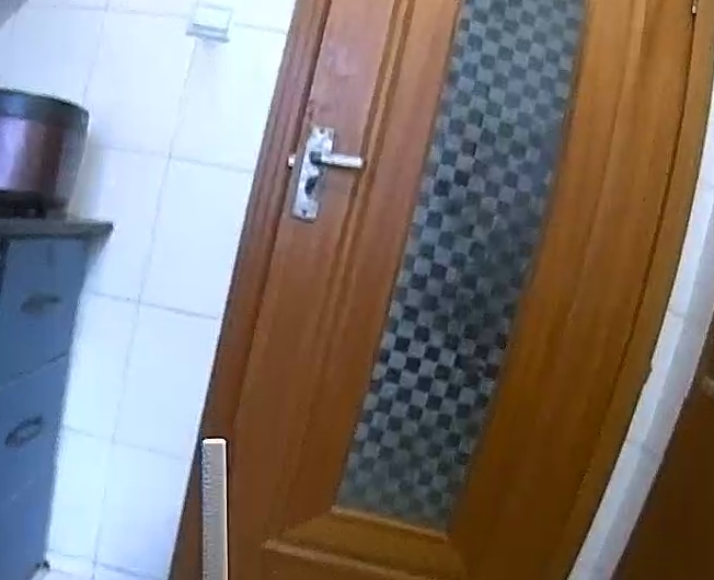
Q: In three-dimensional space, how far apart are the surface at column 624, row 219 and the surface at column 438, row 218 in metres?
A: 0.39 m.
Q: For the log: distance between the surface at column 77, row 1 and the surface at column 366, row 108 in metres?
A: 0.63 m.
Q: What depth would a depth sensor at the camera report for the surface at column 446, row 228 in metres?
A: 1.31 m.
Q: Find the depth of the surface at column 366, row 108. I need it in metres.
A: 1.28 m.
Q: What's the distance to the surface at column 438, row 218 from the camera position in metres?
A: 1.31 m.
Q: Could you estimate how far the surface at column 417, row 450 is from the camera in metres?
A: 1.34 m.
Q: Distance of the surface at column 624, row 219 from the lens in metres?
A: 1.33 m.
